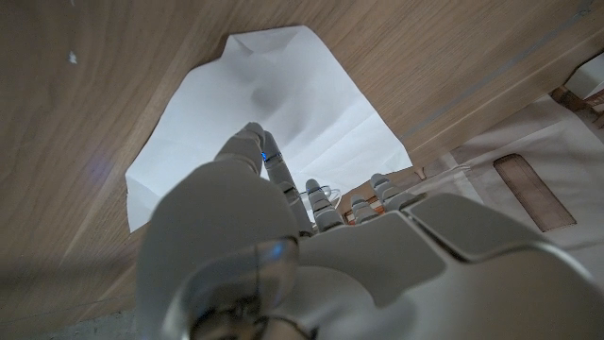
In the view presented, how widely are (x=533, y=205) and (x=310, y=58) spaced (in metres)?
0.580

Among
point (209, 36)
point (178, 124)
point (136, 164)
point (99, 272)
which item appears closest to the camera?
point (209, 36)

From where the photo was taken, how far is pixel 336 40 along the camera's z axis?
0.179m

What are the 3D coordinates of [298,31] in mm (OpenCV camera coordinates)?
(1, -102, 162)

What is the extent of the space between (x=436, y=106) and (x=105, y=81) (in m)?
0.401

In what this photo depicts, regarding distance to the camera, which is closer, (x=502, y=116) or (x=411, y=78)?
(x=411, y=78)

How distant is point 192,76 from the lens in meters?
0.161

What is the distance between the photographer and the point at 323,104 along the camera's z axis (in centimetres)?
23.5

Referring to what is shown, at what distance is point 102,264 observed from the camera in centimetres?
37.7

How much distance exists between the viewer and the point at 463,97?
0.343m

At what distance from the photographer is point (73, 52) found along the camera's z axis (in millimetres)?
125

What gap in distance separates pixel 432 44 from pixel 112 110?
0.994 ft

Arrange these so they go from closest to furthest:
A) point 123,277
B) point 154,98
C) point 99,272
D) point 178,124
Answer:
point 154,98 → point 178,124 → point 99,272 → point 123,277

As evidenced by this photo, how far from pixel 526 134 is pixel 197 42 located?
668mm

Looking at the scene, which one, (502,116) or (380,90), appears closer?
(380,90)

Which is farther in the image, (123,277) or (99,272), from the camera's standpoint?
(123,277)

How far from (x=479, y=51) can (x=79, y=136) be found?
425mm

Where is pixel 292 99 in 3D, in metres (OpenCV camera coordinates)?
(-0.005, -0.072, 0.216)

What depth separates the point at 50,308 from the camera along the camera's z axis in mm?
464

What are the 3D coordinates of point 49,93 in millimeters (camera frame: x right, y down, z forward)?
(-163, -49, 138)

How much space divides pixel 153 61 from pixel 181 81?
0.068 ft

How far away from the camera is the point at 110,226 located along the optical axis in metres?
0.289

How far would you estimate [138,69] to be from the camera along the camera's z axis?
0.145m
